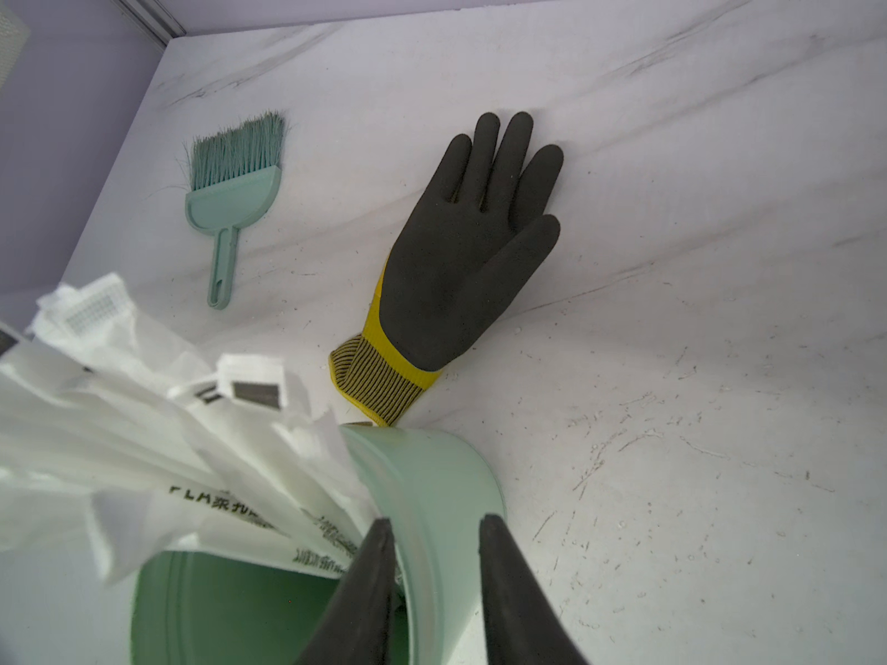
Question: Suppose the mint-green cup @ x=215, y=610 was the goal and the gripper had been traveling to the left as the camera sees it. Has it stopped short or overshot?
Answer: stopped short

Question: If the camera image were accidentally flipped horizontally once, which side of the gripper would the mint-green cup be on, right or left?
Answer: right

